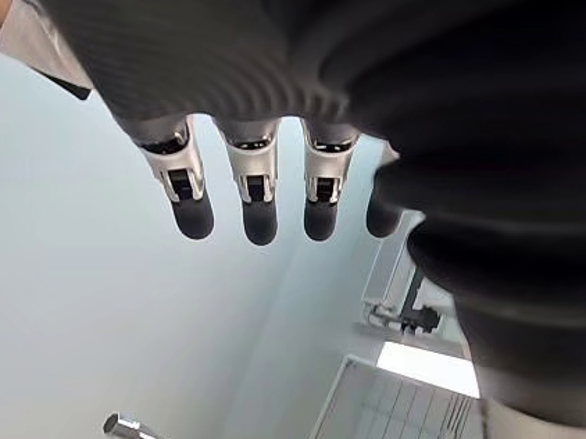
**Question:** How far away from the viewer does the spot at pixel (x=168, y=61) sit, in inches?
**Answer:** 3.4

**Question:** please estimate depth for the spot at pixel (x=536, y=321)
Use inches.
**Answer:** 2.4

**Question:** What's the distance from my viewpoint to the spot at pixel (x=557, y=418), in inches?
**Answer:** 2.7

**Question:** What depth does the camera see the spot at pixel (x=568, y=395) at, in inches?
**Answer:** 2.5

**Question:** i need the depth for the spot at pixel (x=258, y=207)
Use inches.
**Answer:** 7.6

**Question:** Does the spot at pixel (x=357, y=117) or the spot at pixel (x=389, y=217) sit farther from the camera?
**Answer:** spot at pixel (x=389, y=217)

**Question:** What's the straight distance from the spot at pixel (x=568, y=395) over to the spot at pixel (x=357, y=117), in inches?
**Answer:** 2.4

